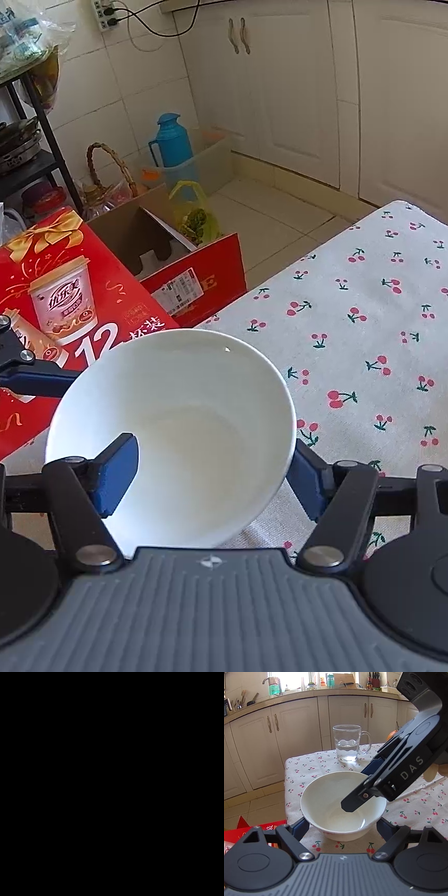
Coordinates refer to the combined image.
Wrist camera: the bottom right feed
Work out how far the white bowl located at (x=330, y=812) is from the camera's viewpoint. 8 inches
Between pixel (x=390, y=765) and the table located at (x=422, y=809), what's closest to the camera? pixel (x=390, y=765)
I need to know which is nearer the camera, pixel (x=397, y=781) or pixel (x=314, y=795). pixel (x=397, y=781)
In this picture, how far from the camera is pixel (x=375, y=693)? 35 inches
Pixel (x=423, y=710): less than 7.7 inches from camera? yes
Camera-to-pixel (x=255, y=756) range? 36 inches
